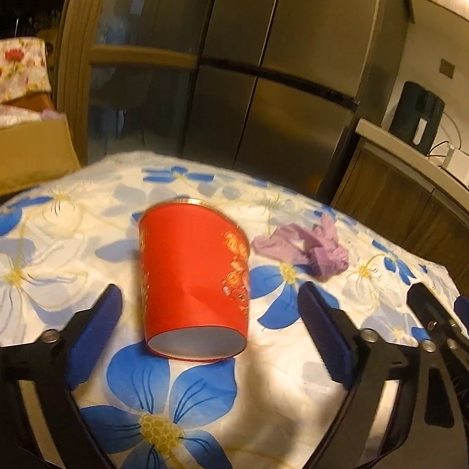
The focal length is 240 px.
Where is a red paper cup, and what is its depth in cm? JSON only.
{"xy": [193, 281], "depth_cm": 11.3}
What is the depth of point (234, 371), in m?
0.12
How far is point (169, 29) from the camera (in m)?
0.81
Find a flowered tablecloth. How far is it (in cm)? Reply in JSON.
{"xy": [16, 273], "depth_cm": 12.9}
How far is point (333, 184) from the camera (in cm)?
76.4
